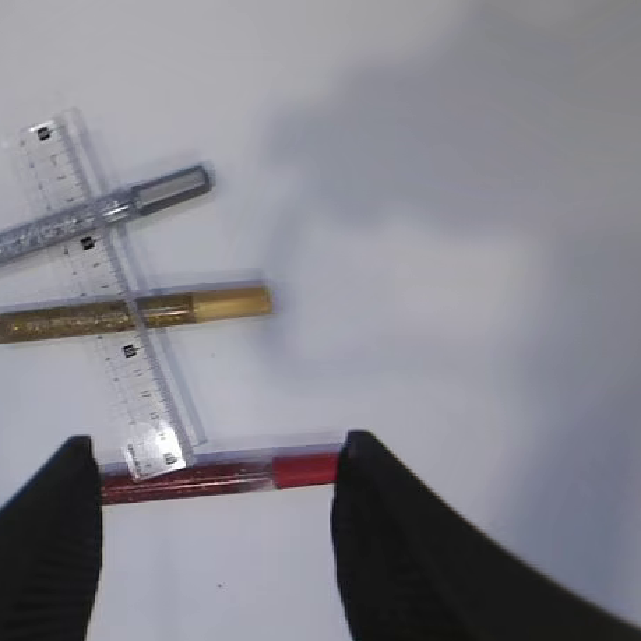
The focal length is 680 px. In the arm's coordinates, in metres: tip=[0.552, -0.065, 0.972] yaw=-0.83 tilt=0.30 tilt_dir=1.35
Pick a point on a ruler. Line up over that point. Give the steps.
Ruler: at (59, 173)
Spot straight below the gripper: (276, 291)
Gap right in the picture ≈ -0.100 m
Gap up in the picture ≈ 0.051 m
Picture right, in the arm's axes = (cos(yaw), sin(yaw)) = (cos(-0.83), sin(-0.83)) = (0.675, -0.738)
Picture up, in the arm's axes = (-sin(yaw), cos(yaw)) = (0.738, 0.675)
Move = gap right × picture right + gap up × picture up = -0.100 × (0.675, -0.738) + 0.051 × (0.738, 0.675) = (-0.030, 0.108) m
New position = tip + move = (0.552, -0.065) + (-0.030, 0.108) = (0.522, 0.043) m
Distance to move = √((-0.030)² + 0.108²) = 0.112 m
Lined up to begin with (within 0.02 m)? 0.112 ≥ 0.02, so no
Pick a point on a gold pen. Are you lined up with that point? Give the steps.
Gold pen: at (162, 310)
Spot straight below the gripper: (276, 291)
Gap right in the picture ≈ -0.049 m
Gap up in the picture ≈ -0.008 m
Picture right, in the arm's axes = (cos(yaw), sin(yaw)) = (cos(-0.83), sin(-0.83)) = (0.675, -0.738)
Picture up, in the arm's axes = (-sin(yaw), cos(yaw)) = (0.738, 0.675)
Move = gap right × picture right + gap up × picture up = -0.049 × (0.675, -0.738) + (-0.008) × (0.738, 0.675) = (-0.039, 0.031) m
New position = tip + move = (0.552, -0.065) + (-0.039, 0.031) = (0.513, -0.034) m
Distance to move = √((-0.039)² + 0.031²) = 0.050 m
Lined up (within 0.02 m)? 0.050 ≥ 0.02, so no
